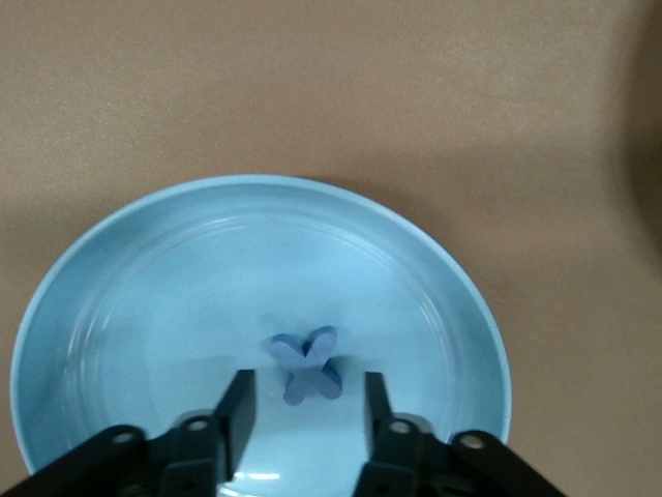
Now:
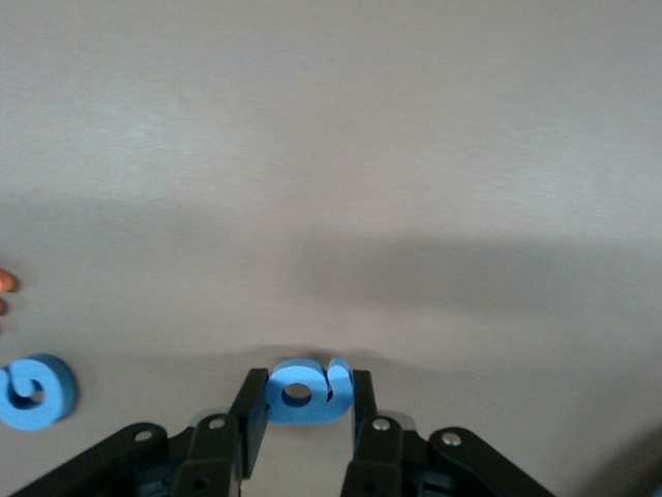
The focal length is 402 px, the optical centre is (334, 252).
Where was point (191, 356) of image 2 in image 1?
out of view
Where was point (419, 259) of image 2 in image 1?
out of view
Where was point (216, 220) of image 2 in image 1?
out of view
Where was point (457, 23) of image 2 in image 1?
out of view
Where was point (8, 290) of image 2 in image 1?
out of view
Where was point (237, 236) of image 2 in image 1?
out of view
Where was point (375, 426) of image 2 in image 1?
on the gripper
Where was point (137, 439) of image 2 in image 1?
on the gripper
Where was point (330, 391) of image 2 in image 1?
moved
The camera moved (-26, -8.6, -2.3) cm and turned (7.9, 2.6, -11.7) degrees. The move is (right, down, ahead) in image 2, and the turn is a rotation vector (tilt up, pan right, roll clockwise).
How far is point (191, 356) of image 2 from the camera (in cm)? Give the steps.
Same point in image 1: out of view, so can't triangulate
Depth ≈ 17.7 cm
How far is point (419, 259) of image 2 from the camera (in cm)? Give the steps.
Same point in image 1: out of view, so can't triangulate
Depth ≈ 17.4 cm
